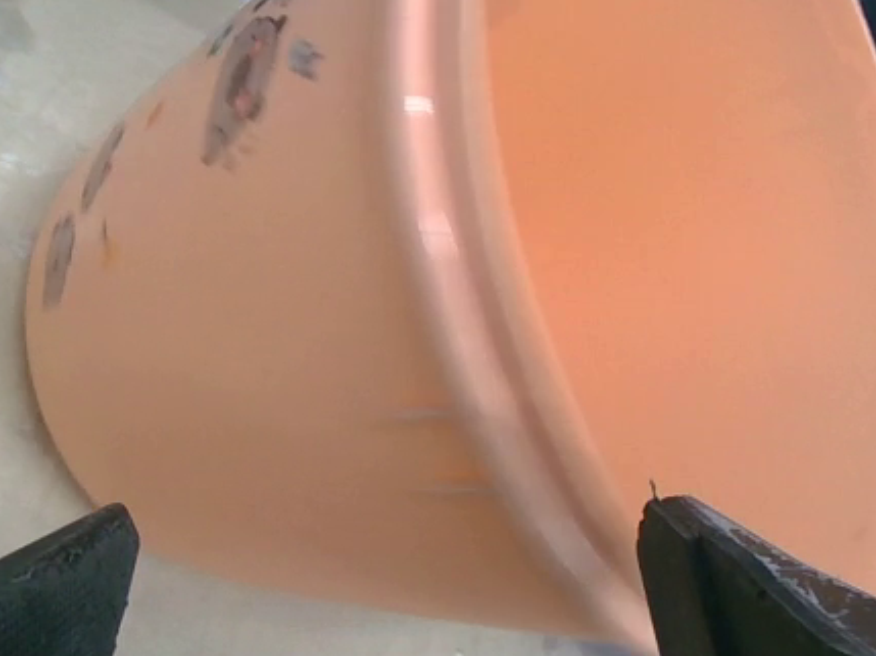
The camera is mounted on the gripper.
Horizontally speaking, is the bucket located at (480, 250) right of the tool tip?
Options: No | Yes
Yes
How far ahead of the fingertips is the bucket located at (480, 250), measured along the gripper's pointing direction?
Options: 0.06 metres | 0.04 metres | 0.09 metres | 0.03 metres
0.03 metres
